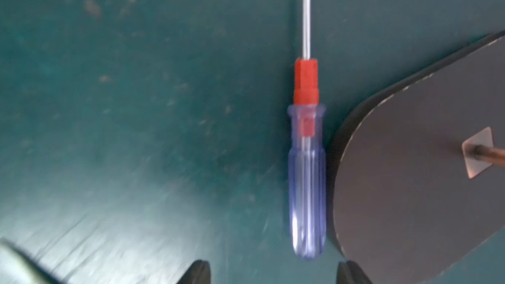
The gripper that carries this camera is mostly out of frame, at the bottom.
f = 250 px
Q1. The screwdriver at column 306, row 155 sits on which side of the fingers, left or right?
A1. right

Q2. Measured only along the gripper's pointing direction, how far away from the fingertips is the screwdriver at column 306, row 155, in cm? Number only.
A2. 5.8

